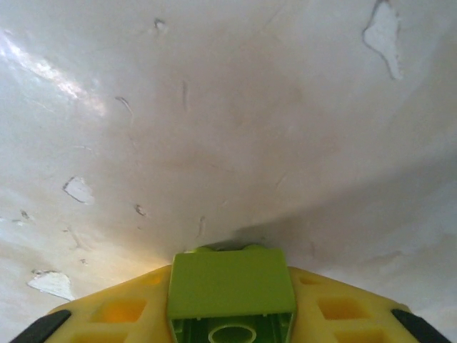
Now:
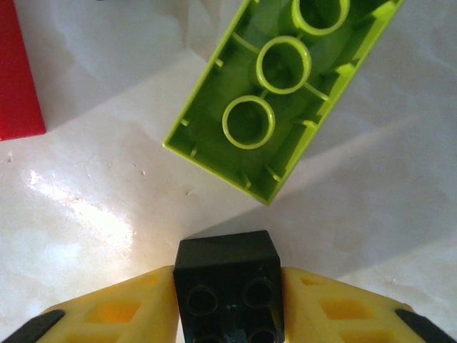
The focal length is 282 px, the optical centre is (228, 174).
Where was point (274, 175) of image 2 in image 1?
moved
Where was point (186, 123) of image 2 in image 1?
moved
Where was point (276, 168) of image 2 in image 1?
moved
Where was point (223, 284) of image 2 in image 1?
moved
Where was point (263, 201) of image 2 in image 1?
moved
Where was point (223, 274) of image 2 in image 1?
moved
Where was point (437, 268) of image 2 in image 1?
out of view
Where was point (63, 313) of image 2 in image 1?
on the gripper
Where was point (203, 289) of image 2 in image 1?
moved
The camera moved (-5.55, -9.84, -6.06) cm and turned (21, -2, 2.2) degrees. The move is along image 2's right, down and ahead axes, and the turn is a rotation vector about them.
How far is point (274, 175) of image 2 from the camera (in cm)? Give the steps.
Match in image 1: it moved, so can't triangulate
Depth: about 7.3 cm
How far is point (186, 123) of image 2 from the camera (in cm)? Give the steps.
Match in image 1: it moved, so can't triangulate
Depth: about 6.8 cm
